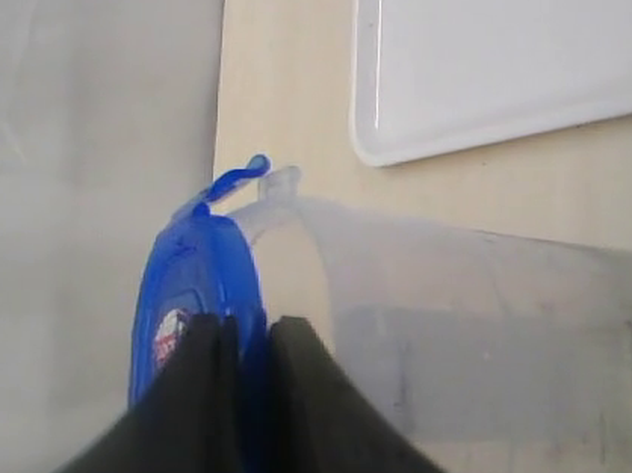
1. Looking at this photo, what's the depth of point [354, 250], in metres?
Somewhere near 0.139 metres.
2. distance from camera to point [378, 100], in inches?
The camera is 16.6 inches from point [378, 100].
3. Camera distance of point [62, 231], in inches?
Close to 23.3 inches.
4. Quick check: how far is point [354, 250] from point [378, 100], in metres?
roughly 0.296 metres
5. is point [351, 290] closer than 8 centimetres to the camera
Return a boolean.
false
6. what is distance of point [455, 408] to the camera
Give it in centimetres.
The camera is 13.5 centimetres from point [455, 408].
